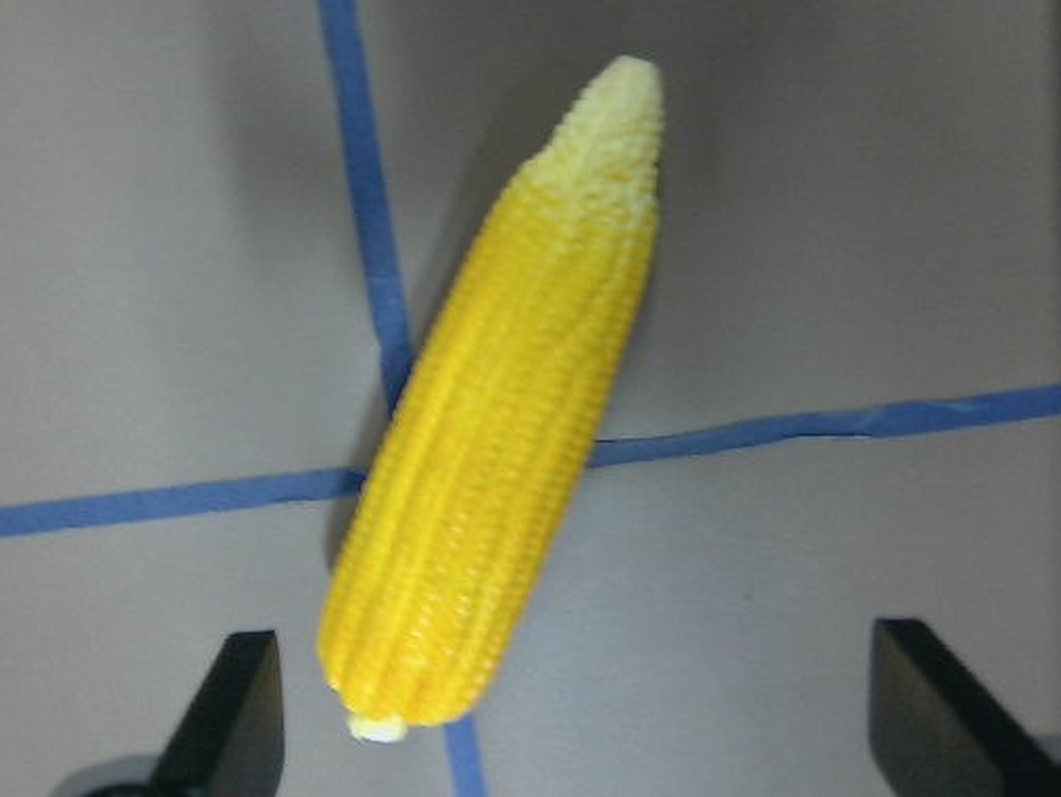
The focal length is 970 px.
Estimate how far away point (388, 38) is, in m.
0.255
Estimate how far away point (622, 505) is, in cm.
29.5
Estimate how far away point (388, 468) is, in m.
0.253
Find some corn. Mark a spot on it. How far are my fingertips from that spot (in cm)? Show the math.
Where the fingertips would meet: pixel (568, 647), depth ≈ 16.0 cm
Corn: pixel (499, 422), depth ≈ 23.8 cm
Ahead = object depth - fingertip depth = 23.8 - 16.0 = 7.8 cm
Right of the fingertips ≈ -1.1 cm
Down from the fingertips ≈ -2.7 cm
Distance = √(ahead² + right² + down²) = √(7.8² + (-1.1)² + (-2.7)²) = 8.3 cm
